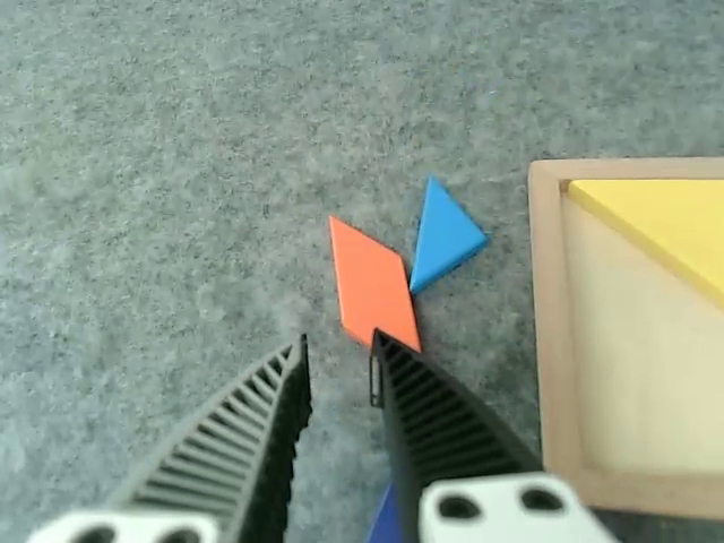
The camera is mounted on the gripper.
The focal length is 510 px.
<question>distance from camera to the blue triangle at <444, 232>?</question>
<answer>0.187 m</answer>
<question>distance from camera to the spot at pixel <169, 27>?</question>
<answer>0.275 m</answer>
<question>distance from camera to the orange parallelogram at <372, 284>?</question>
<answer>0.184 m</answer>
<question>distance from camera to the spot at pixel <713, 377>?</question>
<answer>0.161 m</answer>
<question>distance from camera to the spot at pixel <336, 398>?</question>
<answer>0.174 m</answer>
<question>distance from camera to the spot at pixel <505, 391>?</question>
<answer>0.168 m</answer>
